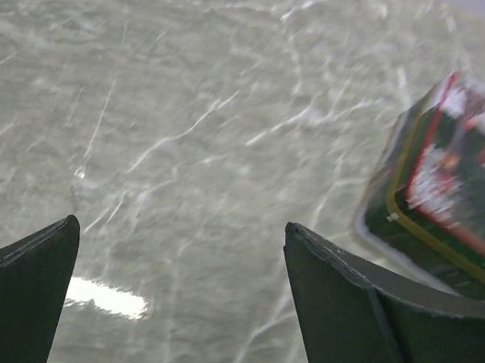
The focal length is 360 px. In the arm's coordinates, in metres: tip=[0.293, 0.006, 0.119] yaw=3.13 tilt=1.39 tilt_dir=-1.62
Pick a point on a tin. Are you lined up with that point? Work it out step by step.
Tin: pixel (444, 193)
Where the gripper would land, going straight down: (150, 286)
Gap right in the picture ≈ 0.186 m
Gap up in the picture ≈ 0.058 m
Picture right, in the arm's axes = (cos(yaw), sin(yaw)) = (cos(3.13), sin(3.13)) = (-1.000, 0.012)
Picture up, in the arm's axes = (-sin(yaw), cos(yaw)) = (-0.012, -1.000)
Move = gap right × picture right + gap up × picture up = 0.186 × (-1.000, 0.012) + 0.058 × (-0.012, -1.000) = (-0.187, -0.056) m
Goal = tip + move = (0.293, 0.006) + (-0.187, -0.056) = (0.106, -0.050) m
Length of the move = √((-0.187)² + (-0.056)²) = 0.195 m
Lined up (within 0.02 m)? 0.195 ≥ 0.02, so no
